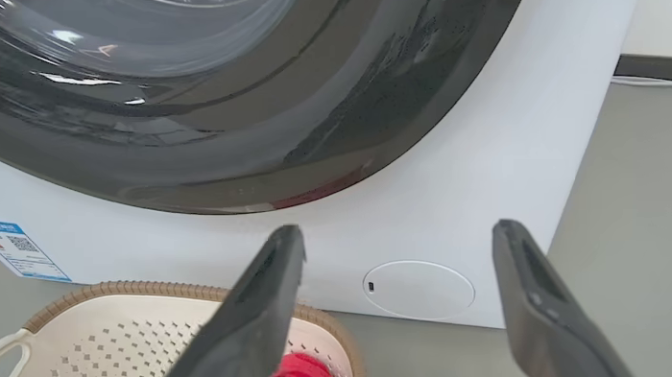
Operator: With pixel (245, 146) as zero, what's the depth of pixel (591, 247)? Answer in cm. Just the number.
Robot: 25.6
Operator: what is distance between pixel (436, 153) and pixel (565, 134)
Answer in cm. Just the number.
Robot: 8.1
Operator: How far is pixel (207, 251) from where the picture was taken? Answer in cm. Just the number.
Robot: 46.4
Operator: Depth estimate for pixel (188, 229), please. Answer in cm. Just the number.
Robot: 43.9
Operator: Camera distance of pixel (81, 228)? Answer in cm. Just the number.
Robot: 47.7
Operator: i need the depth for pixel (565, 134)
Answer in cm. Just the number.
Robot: 27.2
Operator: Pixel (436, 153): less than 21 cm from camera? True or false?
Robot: False.
